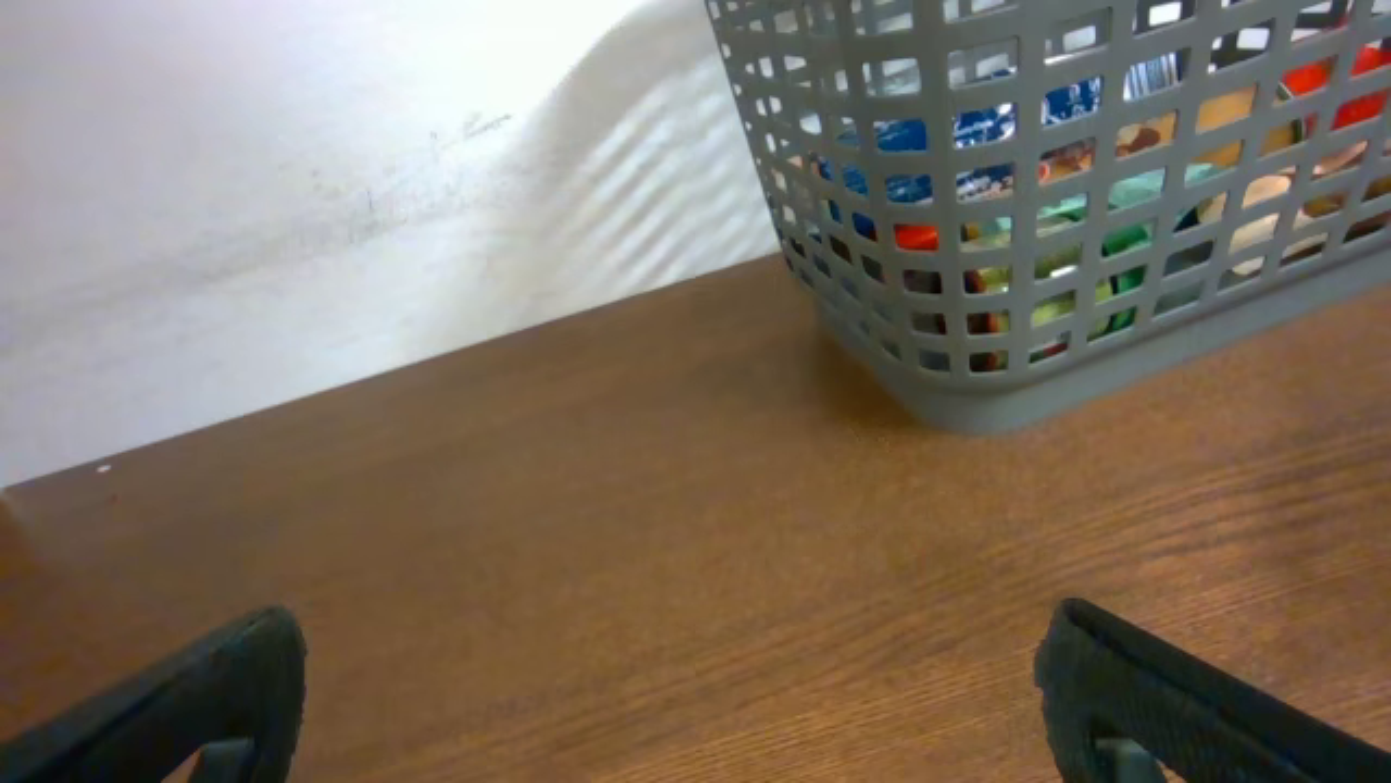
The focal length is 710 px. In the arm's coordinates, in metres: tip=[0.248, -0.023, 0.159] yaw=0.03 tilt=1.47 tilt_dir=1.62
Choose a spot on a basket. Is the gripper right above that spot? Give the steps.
Basket: at (1074, 177)
Where the gripper would land: below the picture
Error right in the picture ≈ 0.147 m
Error up in the picture ≈ 0.216 m
Picture right, in the arm's axes = (cos(yaw), sin(yaw)) = (cos(0.03), sin(0.03)) = (1.000, 0.030)
Picture up, in the arm's axes = (-sin(yaw), cos(yaw)) = (-0.030, 1.000)
Move = error right · picture right + error up · picture up = 0.147 · (1.000, 0.030) + 0.216 · (-0.030, 1.000) = (0.141, 0.220) m
New position = tip + move = (0.248, -0.023) + (0.141, 0.220) = (0.389, 0.197) m
Distance to move = √(0.141² + 0.220²) = 0.261 m
Lined up (within 0.02 m)? 0.261 ≥ 0.02, so no
